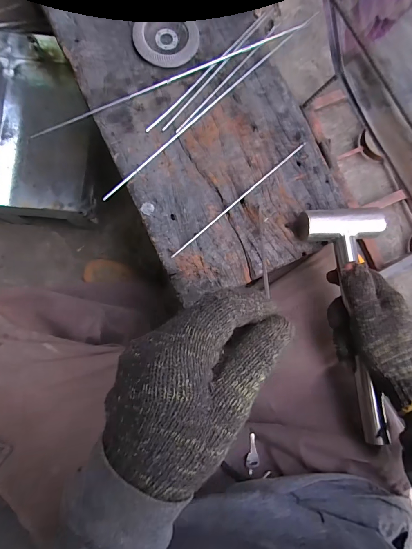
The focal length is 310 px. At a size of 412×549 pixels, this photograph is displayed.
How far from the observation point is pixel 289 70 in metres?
0.871

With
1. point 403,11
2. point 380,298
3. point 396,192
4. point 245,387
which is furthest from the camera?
point 396,192

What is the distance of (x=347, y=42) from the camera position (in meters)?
0.694

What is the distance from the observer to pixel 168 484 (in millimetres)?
165

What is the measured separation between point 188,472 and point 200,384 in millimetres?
47

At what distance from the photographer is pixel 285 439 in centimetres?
35.9

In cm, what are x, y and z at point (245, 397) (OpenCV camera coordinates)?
(2.3, 7.0, 18.0)

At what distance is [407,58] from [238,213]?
0.541 meters

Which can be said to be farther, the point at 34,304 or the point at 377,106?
the point at 377,106

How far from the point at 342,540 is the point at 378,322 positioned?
0.640 ft

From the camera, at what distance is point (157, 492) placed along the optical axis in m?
0.165

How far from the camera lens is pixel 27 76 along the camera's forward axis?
70.8 cm

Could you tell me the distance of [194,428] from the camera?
0.165 m

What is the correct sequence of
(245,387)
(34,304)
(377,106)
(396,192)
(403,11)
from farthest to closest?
(396,192) > (377,106) > (403,11) > (34,304) > (245,387)

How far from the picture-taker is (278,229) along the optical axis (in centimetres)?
39.6

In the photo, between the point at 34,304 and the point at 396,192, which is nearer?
the point at 34,304

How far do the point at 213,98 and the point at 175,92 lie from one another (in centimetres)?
4.9

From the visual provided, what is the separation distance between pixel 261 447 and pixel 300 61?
0.956 metres

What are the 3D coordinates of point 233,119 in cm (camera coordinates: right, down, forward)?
(3.6, -20.0, 40.4)

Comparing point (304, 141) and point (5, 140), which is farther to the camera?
point (5, 140)

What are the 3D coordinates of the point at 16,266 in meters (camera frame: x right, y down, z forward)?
(-0.452, -0.020, 0.748)

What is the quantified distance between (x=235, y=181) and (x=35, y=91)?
595 millimetres

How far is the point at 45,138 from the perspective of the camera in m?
0.660
